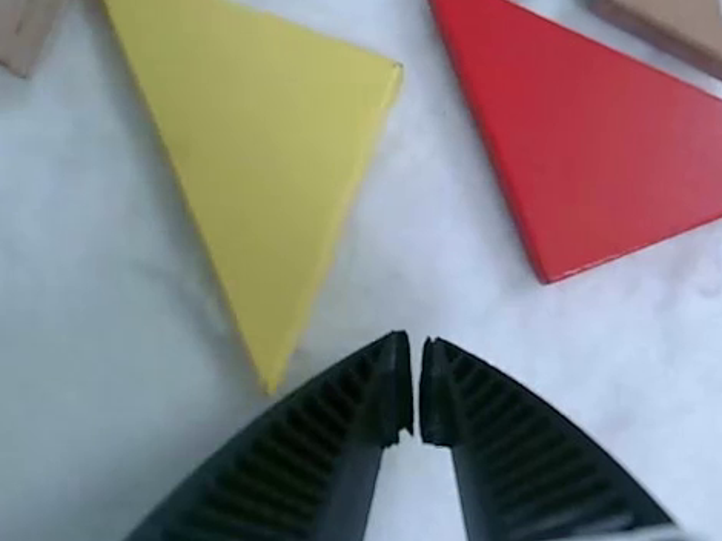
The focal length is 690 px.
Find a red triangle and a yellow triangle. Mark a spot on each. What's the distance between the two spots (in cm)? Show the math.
Red triangle: pixel (615, 155), depth ≈ 13.5 cm
Yellow triangle: pixel (268, 108), depth ≈ 13.1 cm
Offset in the image plane ≈ 6.7 cm
Depth offset = 13.5 - 13.1 = 0.4 cm
Total distance = √(offset in the image plane² + depth offset²) = √(6.7² + 0.4²) = 6.7 cm
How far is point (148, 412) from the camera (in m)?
0.13
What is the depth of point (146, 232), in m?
0.13
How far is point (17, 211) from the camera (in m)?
0.13
